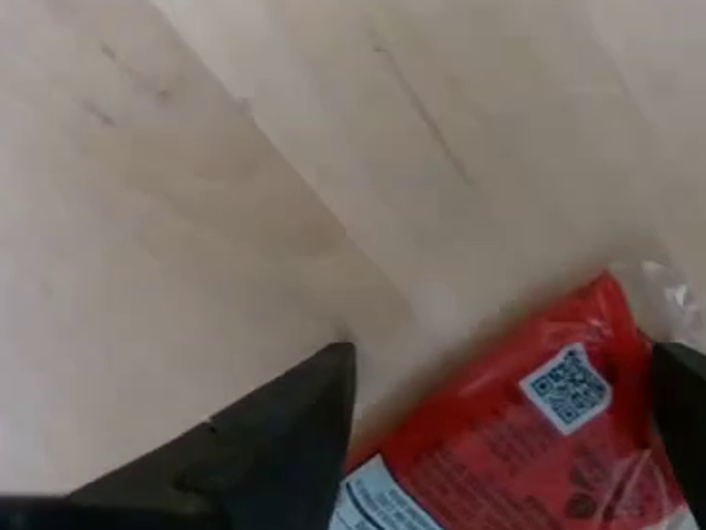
**Question:** Tell me the distance from the viewpoint to the spot at 66,337. Give it in cm. Use a full sentence.
**Answer:** Relative to the camera, the spot at 66,337 sits at a depth of 9.4 cm.

**Question:** Can you tell me whether the spot at 475,511 or the spot at 555,50 is closer to the camera? Use a full sentence.
**Answer:** Of the spot at 555,50 and the spot at 475,511, the one nearer the lens is the spot at 555,50.

**Question:** Could you work out the distance between the spot at 557,31 and the spot at 492,446? Give it in cm. Use a full sentence.
**Answer:** The Euclidean distance from the spot at 557,31 to the spot at 492,446 measures 6.0 cm.

